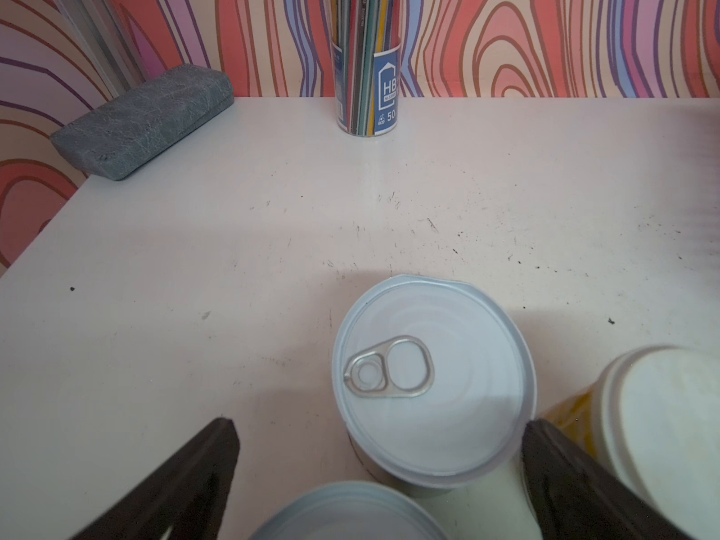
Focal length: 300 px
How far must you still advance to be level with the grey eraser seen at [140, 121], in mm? Something like 245 mm.
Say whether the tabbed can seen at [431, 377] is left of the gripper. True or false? False.
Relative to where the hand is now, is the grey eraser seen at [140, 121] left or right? The answer is left.
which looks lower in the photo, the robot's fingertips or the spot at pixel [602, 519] The spot at pixel [602, 519] is lower in the photo.
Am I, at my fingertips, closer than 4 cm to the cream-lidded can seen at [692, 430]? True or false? False.
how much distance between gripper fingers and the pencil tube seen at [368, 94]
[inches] Close to 10.8 in.
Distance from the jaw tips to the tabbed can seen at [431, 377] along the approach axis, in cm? It's 1.9 cm.
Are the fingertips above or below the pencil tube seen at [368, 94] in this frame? In the frame, the fingertips are below the pencil tube seen at [368, 94].
